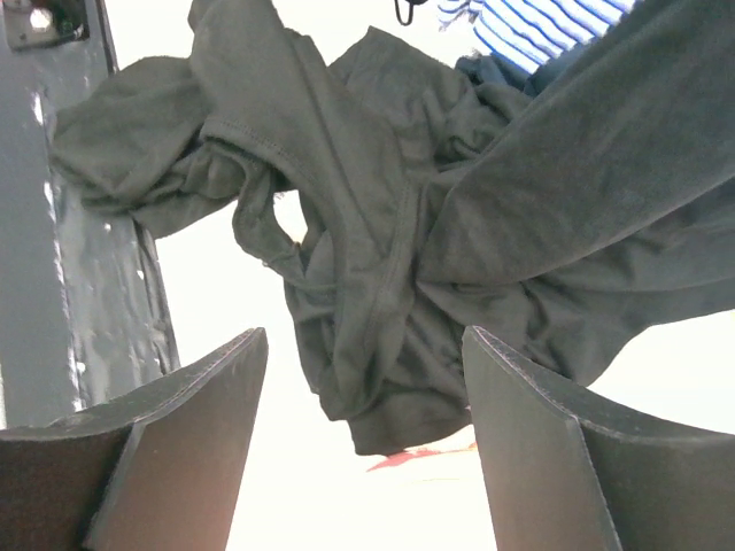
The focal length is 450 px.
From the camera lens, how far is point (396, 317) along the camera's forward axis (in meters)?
0.279

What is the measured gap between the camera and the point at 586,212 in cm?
20.2

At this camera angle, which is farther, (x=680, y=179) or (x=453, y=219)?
(x=453, y=219)

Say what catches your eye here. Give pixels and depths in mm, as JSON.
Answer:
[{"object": "armhole", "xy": [287, 217], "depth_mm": 365}]

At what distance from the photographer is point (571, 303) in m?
0.305

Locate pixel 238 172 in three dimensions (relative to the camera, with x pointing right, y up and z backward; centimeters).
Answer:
(-9.4, 7.8, -32.7)

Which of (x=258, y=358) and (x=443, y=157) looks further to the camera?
(x=443, y=157)

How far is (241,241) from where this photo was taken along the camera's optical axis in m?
0.324

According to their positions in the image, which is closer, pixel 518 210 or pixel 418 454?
pixel 518 210

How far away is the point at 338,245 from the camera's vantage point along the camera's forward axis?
29.6 centimetres

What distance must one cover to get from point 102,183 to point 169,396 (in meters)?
0.299

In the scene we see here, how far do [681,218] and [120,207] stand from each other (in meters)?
0.382

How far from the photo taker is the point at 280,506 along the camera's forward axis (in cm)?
31.6

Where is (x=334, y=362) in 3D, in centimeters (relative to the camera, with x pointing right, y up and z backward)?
(-2.0, -4.9, -27.2)

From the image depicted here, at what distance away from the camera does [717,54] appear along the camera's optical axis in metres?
0.133

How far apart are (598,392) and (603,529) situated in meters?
0.302

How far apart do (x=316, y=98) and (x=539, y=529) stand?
0.954ft

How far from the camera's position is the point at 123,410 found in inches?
3.16
